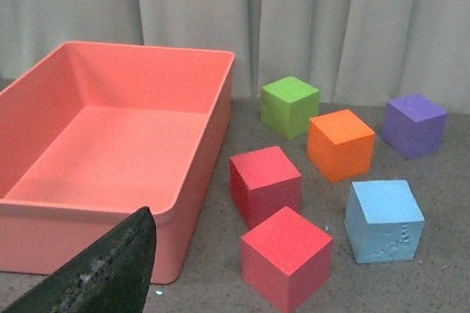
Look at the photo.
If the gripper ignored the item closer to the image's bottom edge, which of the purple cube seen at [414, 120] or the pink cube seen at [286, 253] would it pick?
the purple cube
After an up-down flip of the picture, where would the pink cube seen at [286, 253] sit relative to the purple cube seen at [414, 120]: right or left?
left
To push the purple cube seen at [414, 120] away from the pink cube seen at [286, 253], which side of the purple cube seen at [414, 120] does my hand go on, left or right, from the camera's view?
left
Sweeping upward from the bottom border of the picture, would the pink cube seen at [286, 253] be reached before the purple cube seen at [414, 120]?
yes
